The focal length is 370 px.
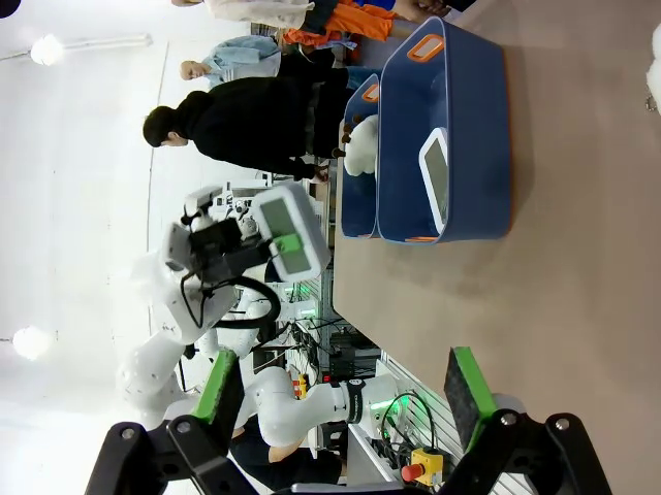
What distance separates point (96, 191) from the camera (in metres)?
3.81

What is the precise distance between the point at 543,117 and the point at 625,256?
0.18 metres

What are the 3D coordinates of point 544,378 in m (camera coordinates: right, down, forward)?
(0.224, 0.131, 0.334)

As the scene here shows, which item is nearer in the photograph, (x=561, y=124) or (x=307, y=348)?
(x=561, y=124)

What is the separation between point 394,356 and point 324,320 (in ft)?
5.02

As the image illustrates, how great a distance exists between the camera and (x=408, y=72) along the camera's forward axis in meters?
0.53

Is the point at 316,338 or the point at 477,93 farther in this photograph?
the point at 316,338

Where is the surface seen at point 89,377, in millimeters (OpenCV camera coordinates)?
(-3018, 1535, 3793)

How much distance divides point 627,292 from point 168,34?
5.28 meters

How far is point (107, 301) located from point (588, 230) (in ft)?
15.30

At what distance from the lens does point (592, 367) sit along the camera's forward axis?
0.27 metres

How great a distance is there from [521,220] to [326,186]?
5.331 ft

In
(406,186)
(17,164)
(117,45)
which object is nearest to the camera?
(406,186)

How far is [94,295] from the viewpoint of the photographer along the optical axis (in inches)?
150.88

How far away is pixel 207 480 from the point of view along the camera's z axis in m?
0.08

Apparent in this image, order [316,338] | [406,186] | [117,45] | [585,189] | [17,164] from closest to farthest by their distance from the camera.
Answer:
1. [585,189]
2. [406,186]
3. [316,338]
4. [17,164]
5. [117,45]

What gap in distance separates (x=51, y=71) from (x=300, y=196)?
5.20 m

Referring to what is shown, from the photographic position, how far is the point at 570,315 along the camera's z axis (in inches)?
12.17

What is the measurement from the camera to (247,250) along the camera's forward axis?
0.51 metres

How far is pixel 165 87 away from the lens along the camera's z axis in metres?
4.07

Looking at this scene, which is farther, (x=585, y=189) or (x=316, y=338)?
(x=316, y=338)

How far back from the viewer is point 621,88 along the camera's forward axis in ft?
0.76

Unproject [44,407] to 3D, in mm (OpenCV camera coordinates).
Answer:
(-3740, 1998, 3539)
